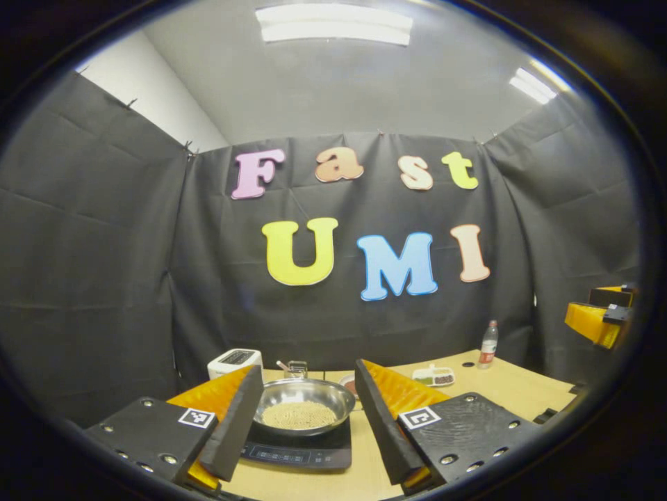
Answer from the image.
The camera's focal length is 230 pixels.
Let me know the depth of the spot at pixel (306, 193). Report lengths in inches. 42.0 in
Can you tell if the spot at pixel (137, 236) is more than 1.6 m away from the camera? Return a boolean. False
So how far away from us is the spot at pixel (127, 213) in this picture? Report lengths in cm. 67.4 cm
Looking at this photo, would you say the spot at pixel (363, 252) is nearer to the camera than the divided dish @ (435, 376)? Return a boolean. False
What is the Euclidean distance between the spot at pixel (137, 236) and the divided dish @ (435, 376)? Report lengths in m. 1.453 m
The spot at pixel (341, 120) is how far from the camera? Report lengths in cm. 205.2 cm
